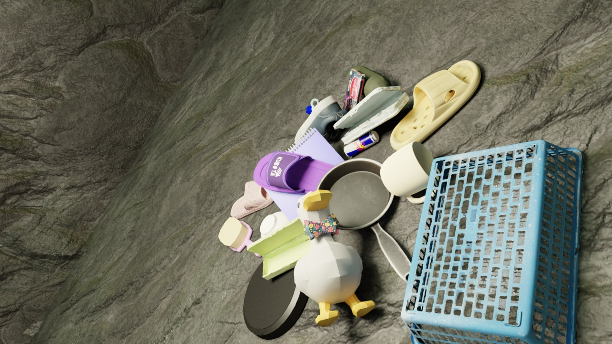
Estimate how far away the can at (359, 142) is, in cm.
113.4
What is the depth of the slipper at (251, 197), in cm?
138.2
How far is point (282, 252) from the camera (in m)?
1.01
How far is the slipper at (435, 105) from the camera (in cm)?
99.2
